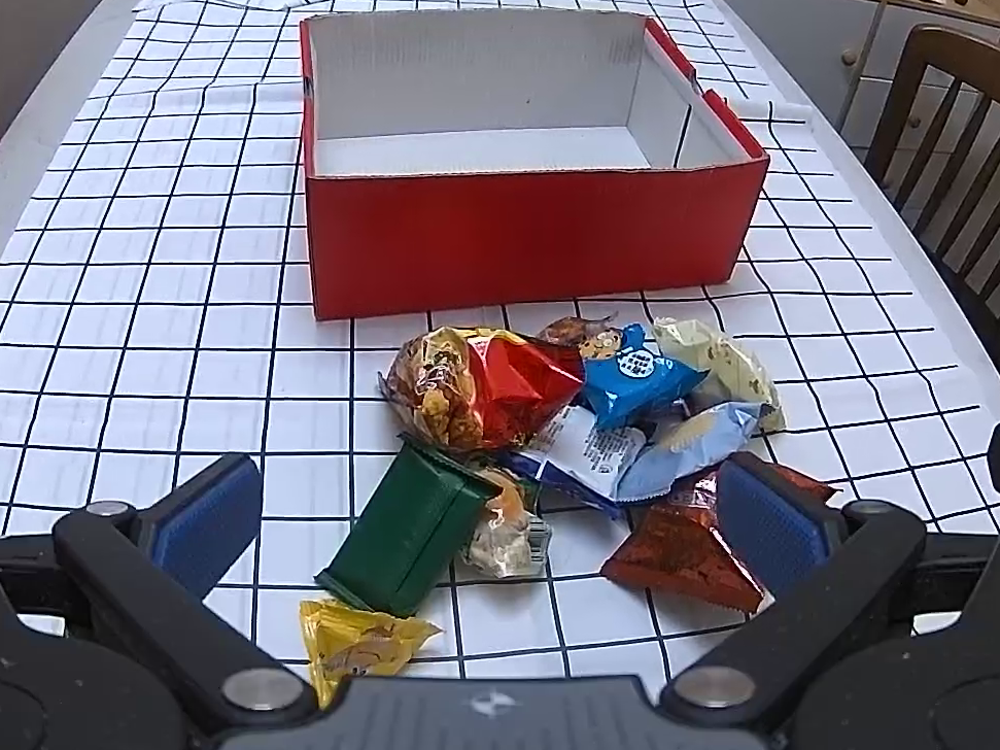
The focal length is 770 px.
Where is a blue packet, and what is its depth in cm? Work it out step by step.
Location: (639, 385)
Edge pixels: (615, 352), (661, 410)
Apparent size = √((661 - 615)² + (410 - 352)²) = 74 px
Real size ≈ 4.1 cm
Depth = focal length × real size / apparent size = 770 × 4.1 / 74 = 42.7 cm
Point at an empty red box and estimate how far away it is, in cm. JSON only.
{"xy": [530, 226], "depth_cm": 44.6}
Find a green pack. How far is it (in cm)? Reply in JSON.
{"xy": [412, 530], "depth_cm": 33.5}
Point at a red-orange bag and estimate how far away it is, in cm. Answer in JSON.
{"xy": [479, 385], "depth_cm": 36.9}
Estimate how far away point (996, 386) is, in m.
0.471
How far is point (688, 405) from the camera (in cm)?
43.2
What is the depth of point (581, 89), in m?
0.635
